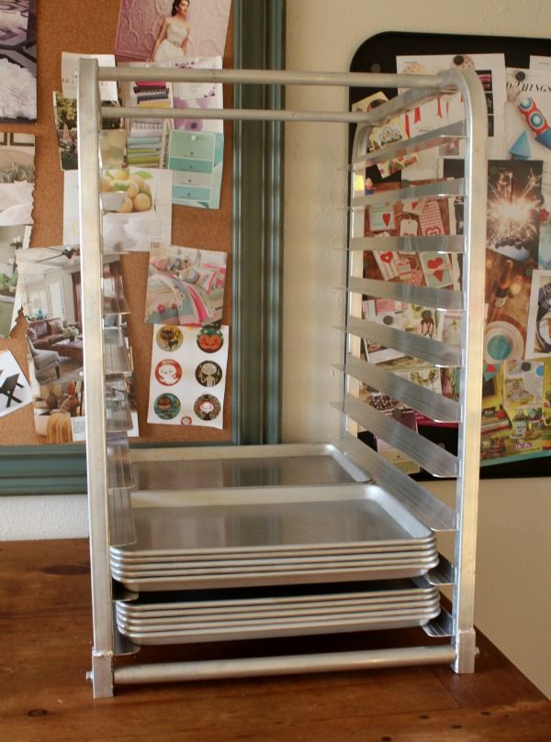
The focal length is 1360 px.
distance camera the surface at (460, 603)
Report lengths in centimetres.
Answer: Roughly 189.3 centimetres.
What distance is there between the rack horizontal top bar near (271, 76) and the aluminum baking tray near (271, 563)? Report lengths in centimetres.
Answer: Roughly 67.3 centimetres.
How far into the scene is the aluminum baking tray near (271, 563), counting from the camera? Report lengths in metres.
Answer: Roughly 1.901 metres.
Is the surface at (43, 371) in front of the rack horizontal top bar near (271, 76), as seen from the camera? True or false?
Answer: False.
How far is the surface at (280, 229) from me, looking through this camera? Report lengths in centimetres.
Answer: Roughly 240.1 centimetres.
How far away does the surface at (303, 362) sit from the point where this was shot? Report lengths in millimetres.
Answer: Roughly 2477 millimetres.
